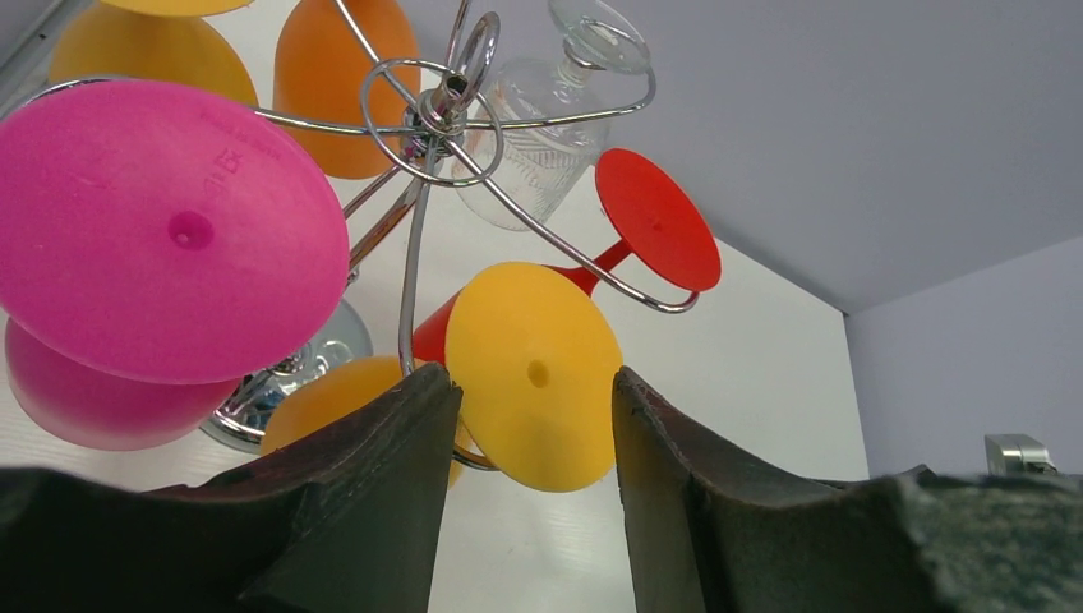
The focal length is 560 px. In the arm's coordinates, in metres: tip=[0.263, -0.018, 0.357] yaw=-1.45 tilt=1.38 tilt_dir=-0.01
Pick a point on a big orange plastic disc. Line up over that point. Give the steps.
Big orange plastic disc: pixel (535, 358)
Going straight down, the gripper lands at: (502, 389)
Error right in the image ≈ 0.013 m
Error up in the image ≈ 0.013 m
Image right, in the arm's axes = (cos(yaw), sin(yaw)) = (cos(-1.45), sin(-1.45)) = (0.121, -0.993)
Image up, in the arm's axes = (-sin(yaw), cos(yaw)) = (0.993, 0.121)
Move = error right × image right + error up × image up = 0.013 × (0.121, -0.993) + 0.013 × (0.993, 0.121) = (0.014, -0.011) m
Goal = tip + move = (0.263, -0.018) + (0.014, -0.011) = (0.277, -0.029) m
Distance to move = √(0.014² + (-0.011)²) = 0.018 m
Lined up before moving (within 0.02 m)? 0.018 < 0.02, so yes
